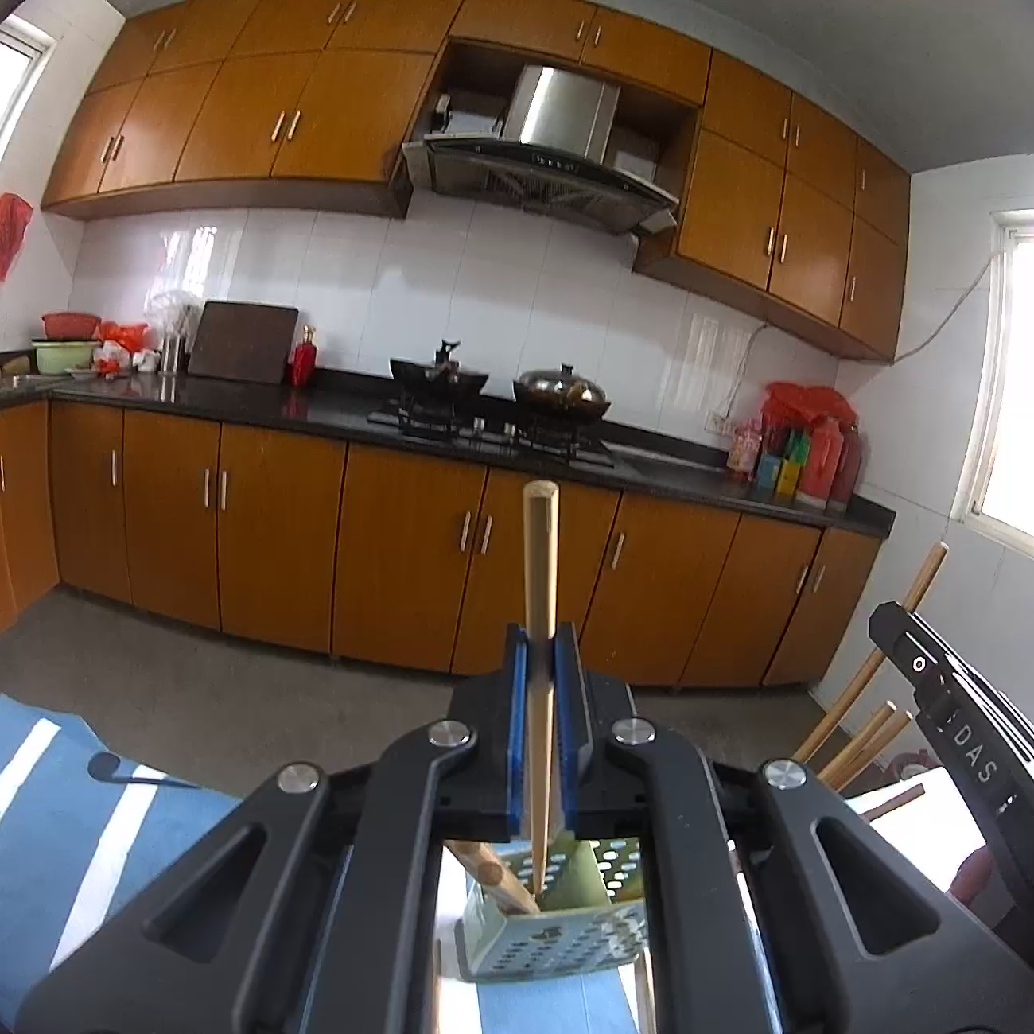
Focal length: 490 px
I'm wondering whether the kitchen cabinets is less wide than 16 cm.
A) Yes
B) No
B)
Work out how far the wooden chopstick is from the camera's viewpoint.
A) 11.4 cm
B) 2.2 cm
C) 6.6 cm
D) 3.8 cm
A)
